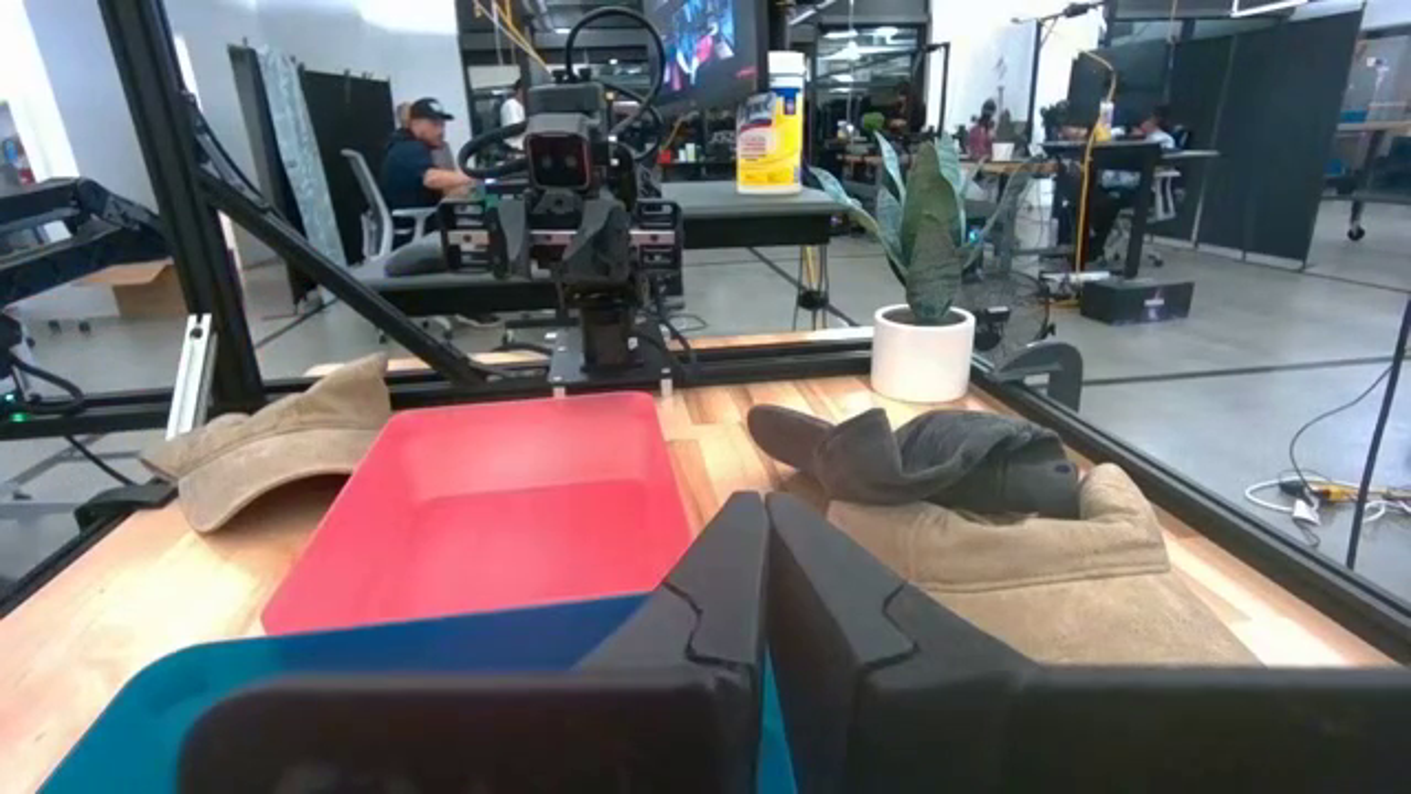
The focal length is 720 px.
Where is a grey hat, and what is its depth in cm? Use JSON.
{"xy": [973, 462], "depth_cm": 38.1}
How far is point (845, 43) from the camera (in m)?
4.68
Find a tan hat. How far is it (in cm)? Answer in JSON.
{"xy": [305, 440], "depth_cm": 53.0}
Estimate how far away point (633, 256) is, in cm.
55.8
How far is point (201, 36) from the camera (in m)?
4.57
